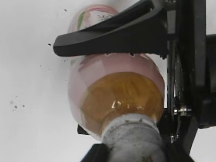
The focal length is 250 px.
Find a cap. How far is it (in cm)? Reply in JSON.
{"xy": [134, 156], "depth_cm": 10.9}
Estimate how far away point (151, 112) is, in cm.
14.8
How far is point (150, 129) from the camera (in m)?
0.118
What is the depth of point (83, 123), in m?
0.154
